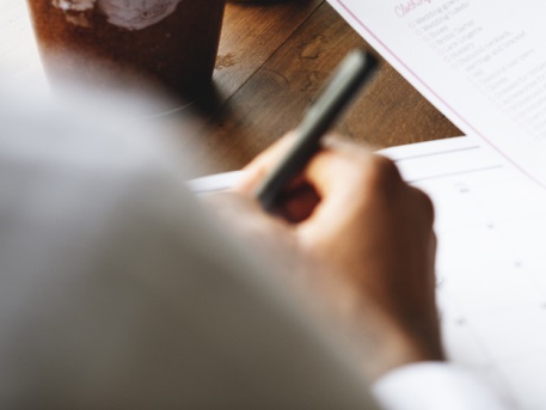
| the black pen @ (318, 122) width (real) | 0.012 metres |
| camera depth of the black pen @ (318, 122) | 0.601 metres |
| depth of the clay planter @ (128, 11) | 0.715 metres |
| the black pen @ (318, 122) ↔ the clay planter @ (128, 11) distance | 0.164 metres |
